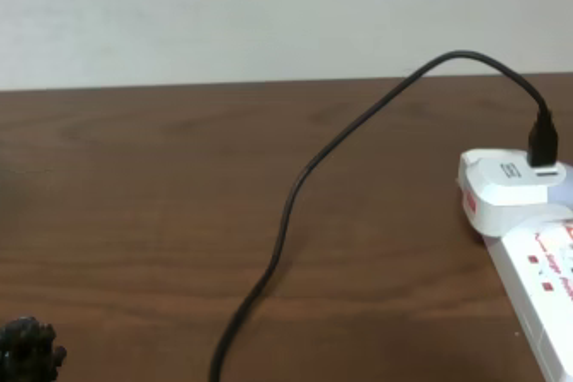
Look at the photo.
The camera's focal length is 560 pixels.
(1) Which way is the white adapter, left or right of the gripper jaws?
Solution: Right
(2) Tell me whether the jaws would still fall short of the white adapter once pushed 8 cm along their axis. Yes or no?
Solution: Yes
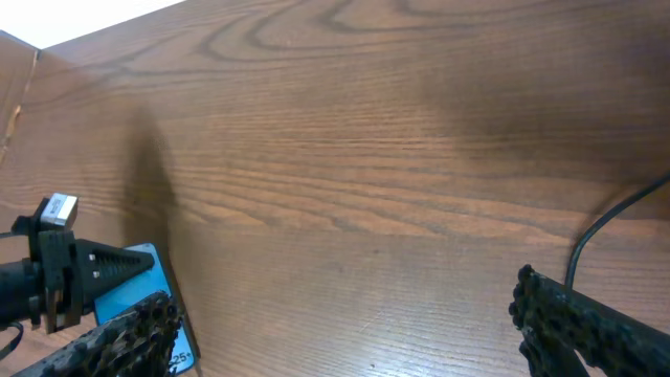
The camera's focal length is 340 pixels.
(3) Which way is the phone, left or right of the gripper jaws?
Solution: Left
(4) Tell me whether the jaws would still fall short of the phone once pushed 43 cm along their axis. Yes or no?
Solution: No
